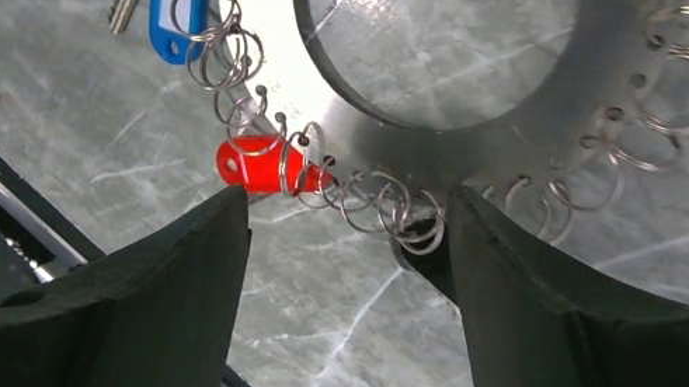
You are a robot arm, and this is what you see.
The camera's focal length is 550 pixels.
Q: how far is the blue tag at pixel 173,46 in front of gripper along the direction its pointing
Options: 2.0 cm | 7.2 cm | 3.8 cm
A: 7.2 cm
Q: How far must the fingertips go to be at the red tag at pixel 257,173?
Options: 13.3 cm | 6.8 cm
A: 6.8 cm
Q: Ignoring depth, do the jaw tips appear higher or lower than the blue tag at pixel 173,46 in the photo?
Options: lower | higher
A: lower
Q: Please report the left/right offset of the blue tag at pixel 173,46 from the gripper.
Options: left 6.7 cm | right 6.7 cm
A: left 6.7 cm
